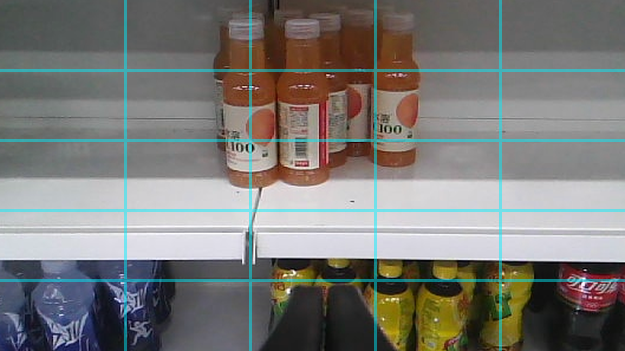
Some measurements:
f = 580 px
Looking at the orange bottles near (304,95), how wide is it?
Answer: Maybe 6.1 centimetres.
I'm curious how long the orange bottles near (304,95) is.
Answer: 20.1 centimetres, roughly.
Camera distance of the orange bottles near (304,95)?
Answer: 69.2 centimetres, roughly.
